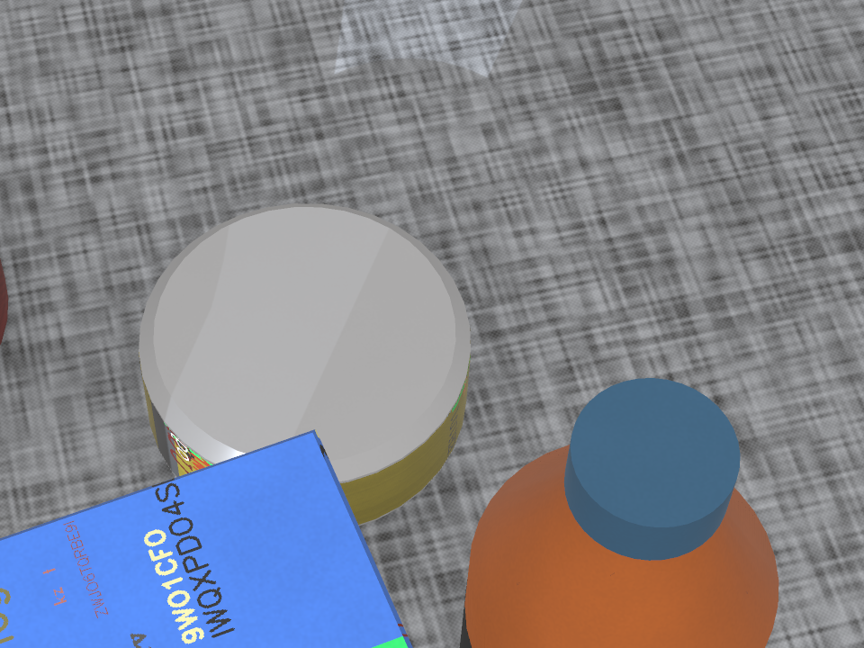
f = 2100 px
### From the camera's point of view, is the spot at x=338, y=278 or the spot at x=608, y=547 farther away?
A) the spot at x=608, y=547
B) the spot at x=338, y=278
B) the spot at x=338, y=278

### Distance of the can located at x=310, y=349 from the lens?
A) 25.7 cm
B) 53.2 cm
B) 53.2 cm

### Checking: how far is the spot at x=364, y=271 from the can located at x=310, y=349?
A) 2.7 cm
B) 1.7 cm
A) 2.7 cm

